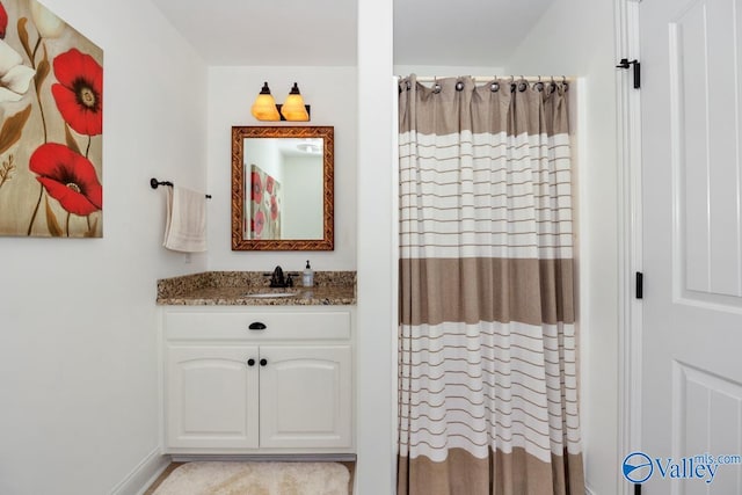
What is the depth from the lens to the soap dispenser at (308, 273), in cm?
253.1
